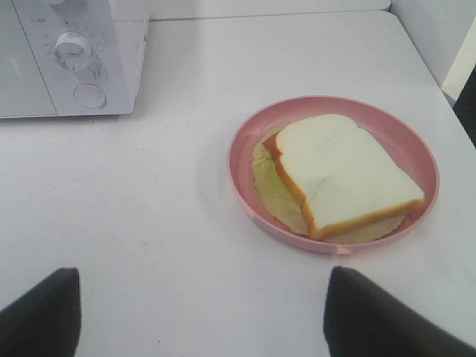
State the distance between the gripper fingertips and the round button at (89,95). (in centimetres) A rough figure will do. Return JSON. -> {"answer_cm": 42}
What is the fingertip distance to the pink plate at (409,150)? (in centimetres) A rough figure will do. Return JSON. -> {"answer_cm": 40}
